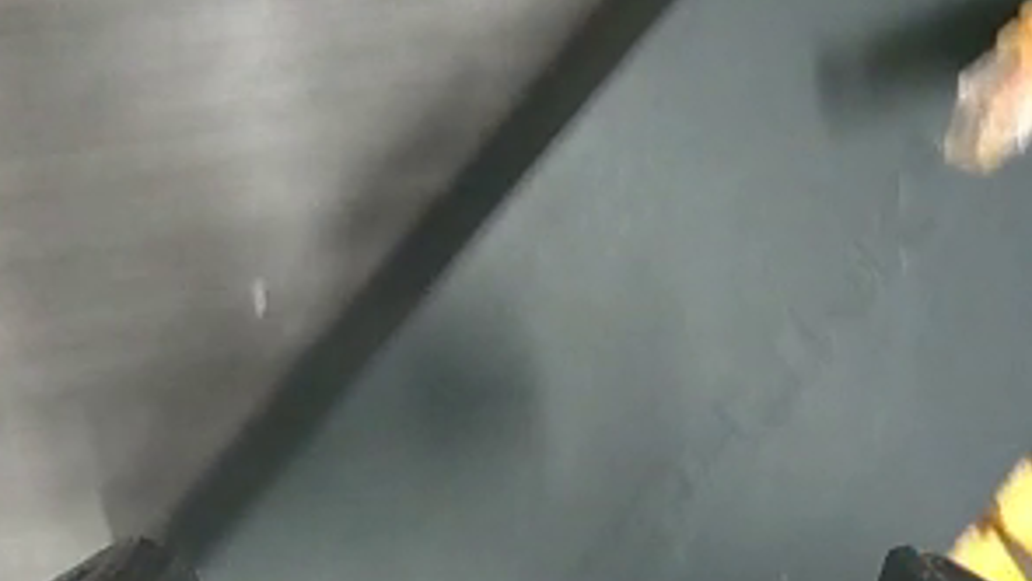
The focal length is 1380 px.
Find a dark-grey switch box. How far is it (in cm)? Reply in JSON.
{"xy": [543, 544], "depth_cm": 19.3}
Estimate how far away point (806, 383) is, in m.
0.203
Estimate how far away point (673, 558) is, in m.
0.201
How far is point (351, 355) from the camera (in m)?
0.187
